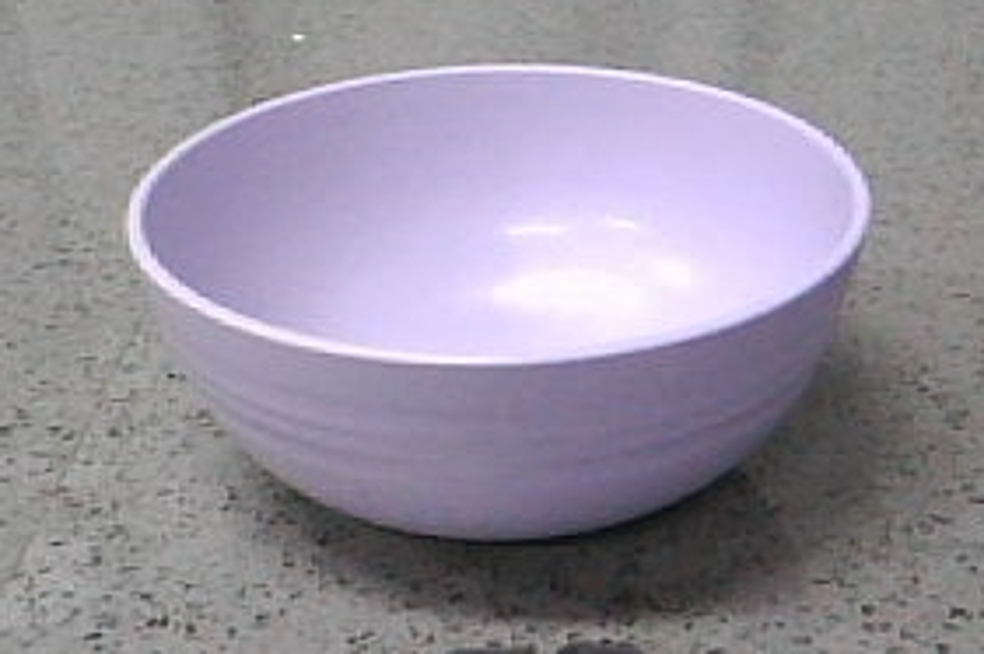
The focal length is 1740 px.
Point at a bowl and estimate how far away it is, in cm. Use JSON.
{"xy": [484, 302], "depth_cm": 37.1}
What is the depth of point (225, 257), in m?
0.343
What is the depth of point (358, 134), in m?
0.367
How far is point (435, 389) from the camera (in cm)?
26.3
